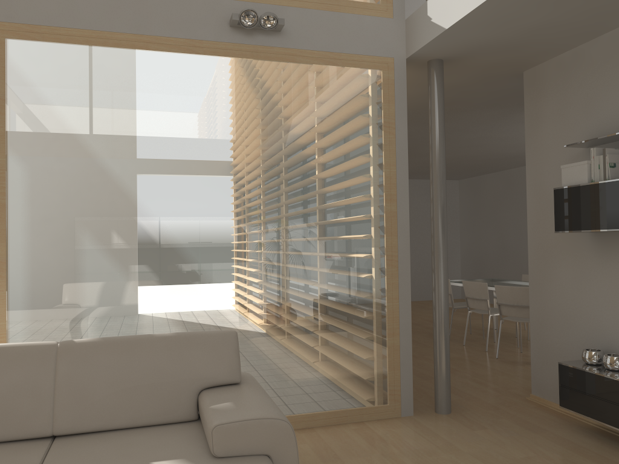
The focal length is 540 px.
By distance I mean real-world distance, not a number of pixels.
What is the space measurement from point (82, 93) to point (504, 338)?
595 centimetres

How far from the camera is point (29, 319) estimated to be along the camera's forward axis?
330cm

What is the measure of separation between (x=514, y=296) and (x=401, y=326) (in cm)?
232

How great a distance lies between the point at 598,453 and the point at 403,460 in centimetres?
120

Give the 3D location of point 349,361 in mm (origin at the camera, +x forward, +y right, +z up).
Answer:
(3893, 292, -942)

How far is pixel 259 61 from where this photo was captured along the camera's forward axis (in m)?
3.76

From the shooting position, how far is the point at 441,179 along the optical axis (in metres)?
4.08

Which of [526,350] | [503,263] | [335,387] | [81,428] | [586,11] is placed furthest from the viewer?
[503,263]

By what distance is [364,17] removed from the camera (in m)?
4.00

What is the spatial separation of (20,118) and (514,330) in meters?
6.82

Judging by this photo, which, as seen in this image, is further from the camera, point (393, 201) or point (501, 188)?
point (501, 188)

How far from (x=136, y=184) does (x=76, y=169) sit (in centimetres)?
37

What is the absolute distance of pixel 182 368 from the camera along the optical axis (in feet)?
8.87

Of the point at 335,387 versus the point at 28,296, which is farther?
the point at 335,387

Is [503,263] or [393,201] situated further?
[503,263]

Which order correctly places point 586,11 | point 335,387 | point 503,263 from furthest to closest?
point 503,263, point 335,387, point 586,11

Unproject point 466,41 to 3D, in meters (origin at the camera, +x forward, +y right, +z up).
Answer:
(3.76, 1.10, 1.33)

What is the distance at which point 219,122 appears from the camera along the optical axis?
3666mm

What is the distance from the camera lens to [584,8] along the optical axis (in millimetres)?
3250

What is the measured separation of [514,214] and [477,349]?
4.73 meters

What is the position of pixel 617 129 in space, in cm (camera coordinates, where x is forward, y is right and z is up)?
(356, 205, 68)

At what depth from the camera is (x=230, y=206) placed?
367 cm

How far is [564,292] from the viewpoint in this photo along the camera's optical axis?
4.03m
